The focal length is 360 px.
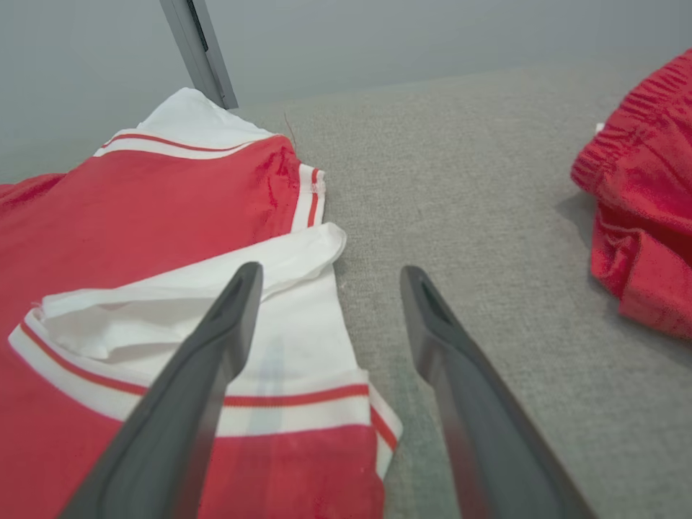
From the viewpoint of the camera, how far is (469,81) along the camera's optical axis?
32.8cm

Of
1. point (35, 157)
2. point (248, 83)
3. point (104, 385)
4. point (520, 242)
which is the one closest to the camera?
point (104, 385)

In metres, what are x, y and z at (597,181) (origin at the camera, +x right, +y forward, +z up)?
(0.110, 0.157, 0.034)

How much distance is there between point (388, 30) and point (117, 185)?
50.0 centimetres

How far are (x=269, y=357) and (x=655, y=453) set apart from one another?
13.2 cm

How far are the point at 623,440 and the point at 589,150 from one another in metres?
0.116

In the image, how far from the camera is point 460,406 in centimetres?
7.0

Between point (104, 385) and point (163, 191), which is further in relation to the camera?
point (163, 191)

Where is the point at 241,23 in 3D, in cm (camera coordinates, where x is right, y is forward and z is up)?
(-16.4, 53.5, 36.8)

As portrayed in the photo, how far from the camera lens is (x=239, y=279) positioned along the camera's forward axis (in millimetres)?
95

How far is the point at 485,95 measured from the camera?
0.961ft

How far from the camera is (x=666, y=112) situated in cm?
13.5

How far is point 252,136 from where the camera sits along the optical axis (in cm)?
25.0

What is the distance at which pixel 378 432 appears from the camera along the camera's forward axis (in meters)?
0.116

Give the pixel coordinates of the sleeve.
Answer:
[200, 311]

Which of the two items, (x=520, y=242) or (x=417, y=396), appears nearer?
(x=417, y=396)

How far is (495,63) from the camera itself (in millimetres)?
584

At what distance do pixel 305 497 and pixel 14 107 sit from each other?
82.8 centimetres
